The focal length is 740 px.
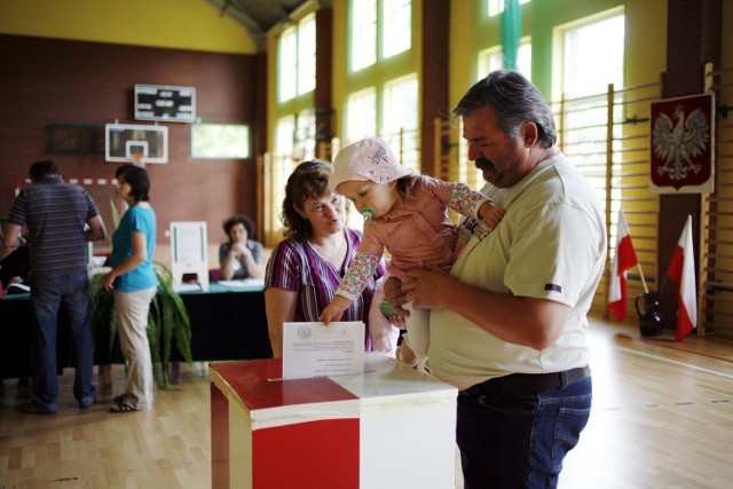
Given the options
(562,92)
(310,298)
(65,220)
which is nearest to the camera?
(310,298)

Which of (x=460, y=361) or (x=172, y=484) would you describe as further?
(x=172, y=484)

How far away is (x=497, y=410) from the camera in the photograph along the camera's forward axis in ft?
5.33

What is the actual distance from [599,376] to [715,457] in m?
1.69

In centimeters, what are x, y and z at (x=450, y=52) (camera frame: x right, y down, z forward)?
(127, -289, 1113)

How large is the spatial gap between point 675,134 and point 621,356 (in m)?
2.37

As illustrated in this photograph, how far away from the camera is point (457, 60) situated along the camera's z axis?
35.9 ft

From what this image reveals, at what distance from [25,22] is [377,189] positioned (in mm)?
16919

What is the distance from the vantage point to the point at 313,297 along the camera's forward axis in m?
2.41

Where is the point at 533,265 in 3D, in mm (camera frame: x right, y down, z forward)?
(323, 40, 1434)

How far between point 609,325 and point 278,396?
6.58 meters

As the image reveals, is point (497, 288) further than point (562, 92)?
No

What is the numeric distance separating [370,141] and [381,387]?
68 cm

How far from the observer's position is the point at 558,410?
5.32ft

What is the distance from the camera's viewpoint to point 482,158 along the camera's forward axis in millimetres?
1604

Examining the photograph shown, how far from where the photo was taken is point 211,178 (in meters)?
18.2

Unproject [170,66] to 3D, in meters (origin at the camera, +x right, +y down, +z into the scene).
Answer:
(-4.68, -4.23, 17.64)

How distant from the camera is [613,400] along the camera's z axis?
15.6 ft

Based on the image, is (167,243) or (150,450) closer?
(150,450)

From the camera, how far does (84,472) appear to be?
3641 mm

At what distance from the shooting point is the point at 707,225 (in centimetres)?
693

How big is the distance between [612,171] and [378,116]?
5940mm

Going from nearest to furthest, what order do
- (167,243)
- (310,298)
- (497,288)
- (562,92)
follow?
1. (497,288)
2. (310,298)
3. (562,92)
4. (167,243)
